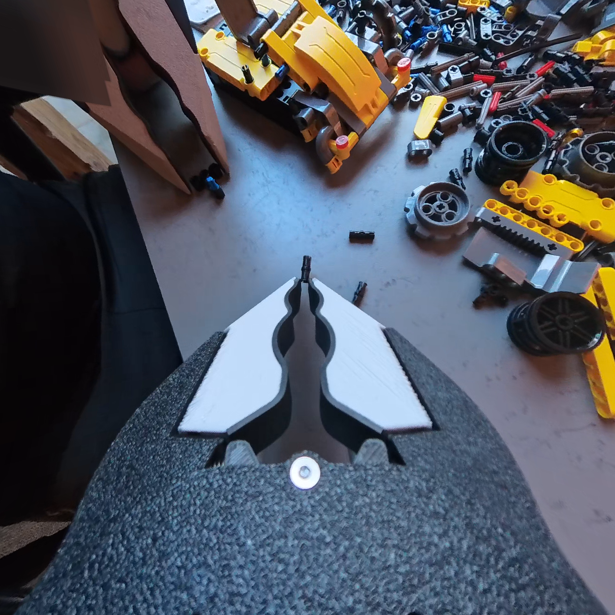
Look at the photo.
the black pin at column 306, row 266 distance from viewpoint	6.0 in.
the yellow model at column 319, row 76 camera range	6.1 in.
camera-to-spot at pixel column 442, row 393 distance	2.9 in.
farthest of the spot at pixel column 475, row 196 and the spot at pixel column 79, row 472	The spot at pixel column 79, row 472.
